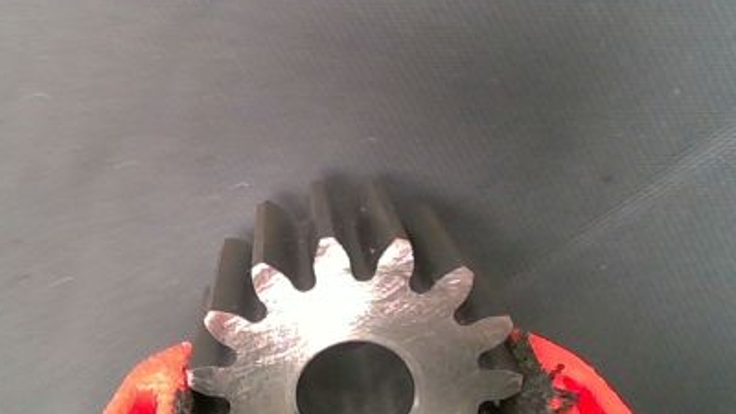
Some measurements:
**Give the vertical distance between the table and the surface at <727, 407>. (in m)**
Its height is 0.000 m.

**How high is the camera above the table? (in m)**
The camera is at 0.113 m.

